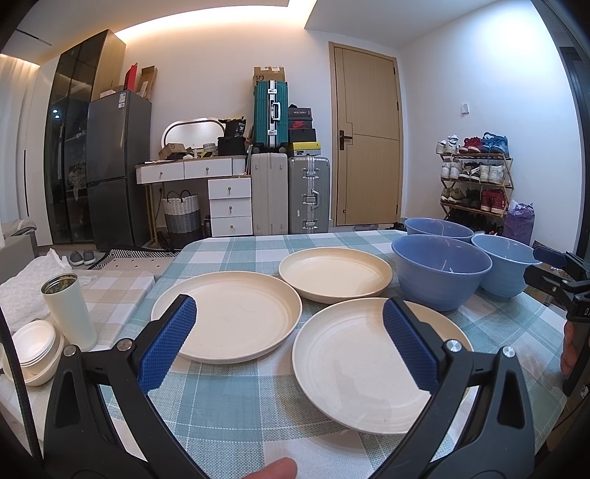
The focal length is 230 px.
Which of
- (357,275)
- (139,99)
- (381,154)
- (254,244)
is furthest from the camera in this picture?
(381,154)

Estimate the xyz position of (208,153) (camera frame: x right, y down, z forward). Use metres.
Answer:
(-0.729, -0.688, 1.849)

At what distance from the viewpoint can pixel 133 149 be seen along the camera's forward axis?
1.634 m

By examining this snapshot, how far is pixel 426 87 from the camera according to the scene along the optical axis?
2.005 metres

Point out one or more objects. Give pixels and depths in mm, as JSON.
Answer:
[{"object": "checked tablecloth", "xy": [236, 405], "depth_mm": 159}]

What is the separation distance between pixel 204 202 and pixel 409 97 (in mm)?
2936

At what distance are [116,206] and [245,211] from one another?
49.11 inches

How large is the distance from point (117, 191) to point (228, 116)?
1.331 meters

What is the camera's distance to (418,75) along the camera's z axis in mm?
2058

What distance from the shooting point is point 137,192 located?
179.6 centimetres

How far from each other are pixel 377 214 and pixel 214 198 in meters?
2.012

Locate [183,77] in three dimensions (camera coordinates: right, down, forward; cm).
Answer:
(-116.8, -167.4, 185.4)

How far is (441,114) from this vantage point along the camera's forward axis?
6.202 feet

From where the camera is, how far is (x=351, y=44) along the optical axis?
2.091 meters

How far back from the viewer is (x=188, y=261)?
1.615ft

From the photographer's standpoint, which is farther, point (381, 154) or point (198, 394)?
point (381, 154)

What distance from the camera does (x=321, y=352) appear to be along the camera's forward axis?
221 mm
